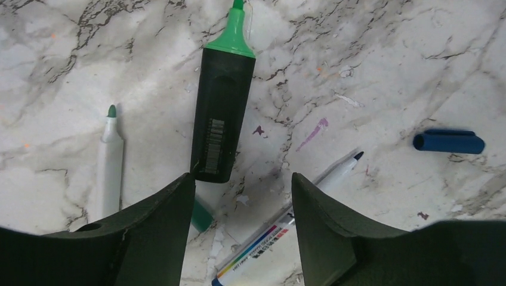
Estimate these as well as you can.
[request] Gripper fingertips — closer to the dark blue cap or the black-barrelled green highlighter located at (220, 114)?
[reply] The black-barrelled green highlighter.
